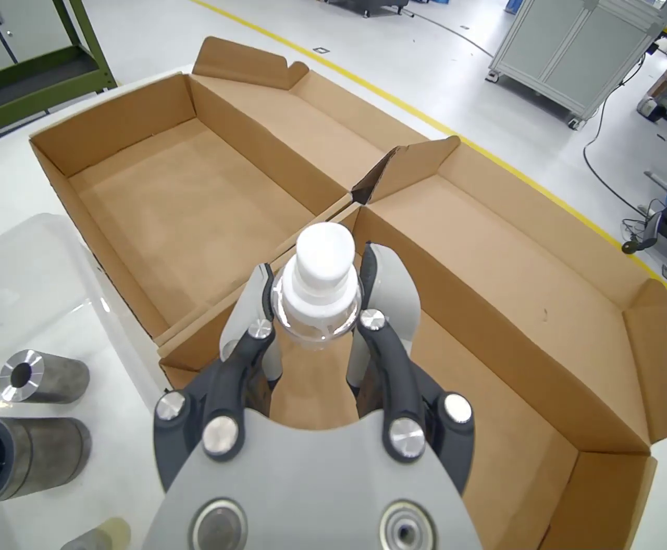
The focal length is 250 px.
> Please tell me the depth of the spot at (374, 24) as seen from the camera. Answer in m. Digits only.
2.297
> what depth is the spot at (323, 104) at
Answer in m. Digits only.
0.444
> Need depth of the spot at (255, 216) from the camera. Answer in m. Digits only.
0.303
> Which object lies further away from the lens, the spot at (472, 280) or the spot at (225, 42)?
spot at (225, 42)
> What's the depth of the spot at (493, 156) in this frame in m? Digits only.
1.405
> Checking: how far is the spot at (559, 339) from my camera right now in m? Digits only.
0.198
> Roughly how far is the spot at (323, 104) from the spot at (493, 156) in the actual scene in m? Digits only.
1.437
